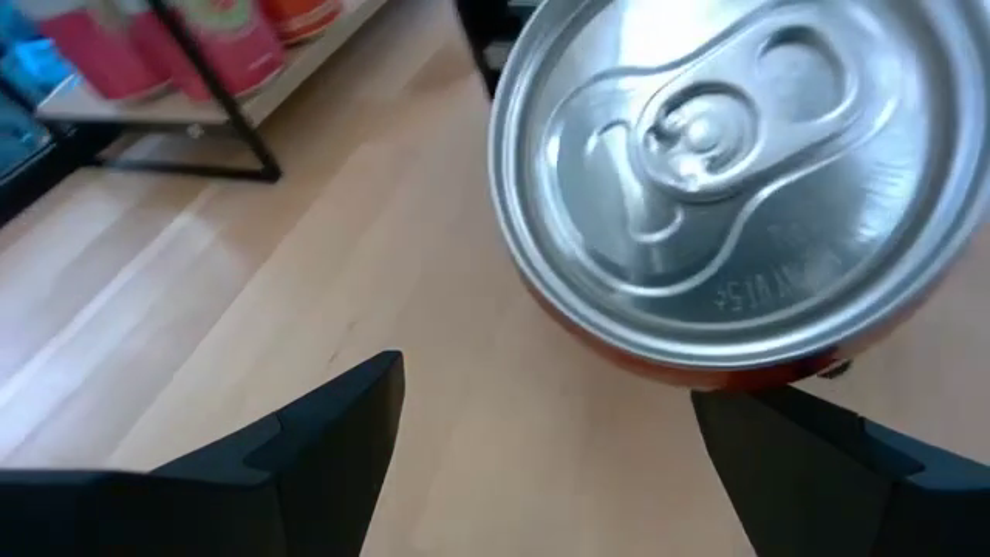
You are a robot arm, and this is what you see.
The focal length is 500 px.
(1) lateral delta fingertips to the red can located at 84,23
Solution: left: 9.7 inches
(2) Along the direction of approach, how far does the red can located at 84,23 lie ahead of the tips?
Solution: roughly 8.6 inches
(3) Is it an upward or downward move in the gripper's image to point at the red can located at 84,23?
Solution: up
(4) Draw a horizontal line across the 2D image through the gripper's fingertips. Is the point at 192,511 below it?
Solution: yes
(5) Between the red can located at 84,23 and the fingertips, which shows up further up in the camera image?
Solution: the red can located at 84,23
